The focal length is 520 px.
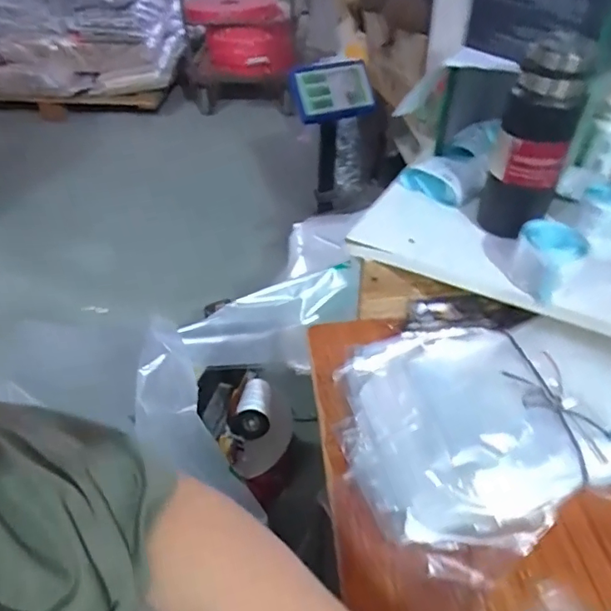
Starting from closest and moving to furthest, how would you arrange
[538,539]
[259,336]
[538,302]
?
[538,539]
[538,302]
[259,336]

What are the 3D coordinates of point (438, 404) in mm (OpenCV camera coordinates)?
(143, 107, 554)

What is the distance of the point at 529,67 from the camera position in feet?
1.790

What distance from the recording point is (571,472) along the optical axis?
0.500 meters

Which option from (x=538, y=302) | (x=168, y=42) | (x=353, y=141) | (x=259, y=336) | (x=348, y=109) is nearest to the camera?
(x=538, y=302)

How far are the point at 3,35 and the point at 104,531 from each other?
8.044 feet

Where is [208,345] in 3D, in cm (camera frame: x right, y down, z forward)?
(-17.0, 7.1, 90.1)

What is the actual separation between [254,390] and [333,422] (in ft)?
1.118

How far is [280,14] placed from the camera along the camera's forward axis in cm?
190.3

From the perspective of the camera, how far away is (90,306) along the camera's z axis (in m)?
2.042

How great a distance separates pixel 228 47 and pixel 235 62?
0.084 m

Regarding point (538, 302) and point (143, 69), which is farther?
point (143, 69)

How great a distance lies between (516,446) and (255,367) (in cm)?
52.1

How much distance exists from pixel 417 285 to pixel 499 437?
0.770 feet

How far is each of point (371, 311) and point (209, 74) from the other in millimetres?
2094

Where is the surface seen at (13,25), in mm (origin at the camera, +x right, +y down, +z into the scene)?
(-1145, -1094, 2051)

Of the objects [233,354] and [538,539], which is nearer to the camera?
[538,539]

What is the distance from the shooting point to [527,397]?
54.4cm

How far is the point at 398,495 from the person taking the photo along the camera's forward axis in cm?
50.7

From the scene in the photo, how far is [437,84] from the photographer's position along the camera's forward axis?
674 mm

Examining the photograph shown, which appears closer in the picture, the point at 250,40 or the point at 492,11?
the point at 492,11

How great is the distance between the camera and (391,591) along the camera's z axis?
0.471 m

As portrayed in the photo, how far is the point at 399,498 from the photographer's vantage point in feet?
1.659
